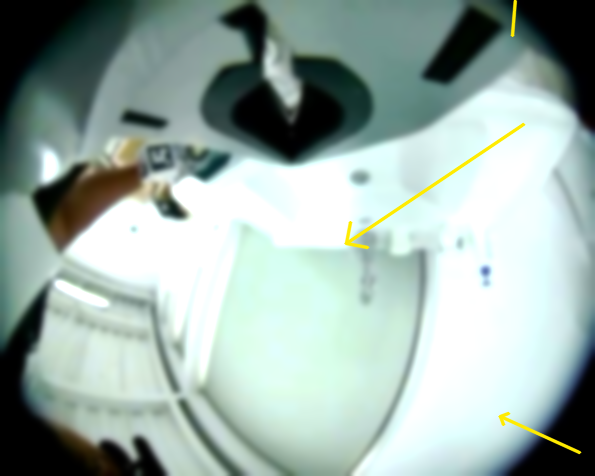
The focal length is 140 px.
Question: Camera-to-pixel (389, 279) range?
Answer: It's 22.9 inches away.

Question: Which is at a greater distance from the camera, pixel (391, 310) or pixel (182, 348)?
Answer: Pixel (182, 348) is farther.

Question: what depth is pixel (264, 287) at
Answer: Estimated at 39.9 inches.

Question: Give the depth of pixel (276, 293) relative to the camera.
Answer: I'd estimate 36.6 inches.

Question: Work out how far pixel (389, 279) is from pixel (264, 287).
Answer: It's about 32.4 inches.

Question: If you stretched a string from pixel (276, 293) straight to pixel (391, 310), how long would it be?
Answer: About 27.6 inches.

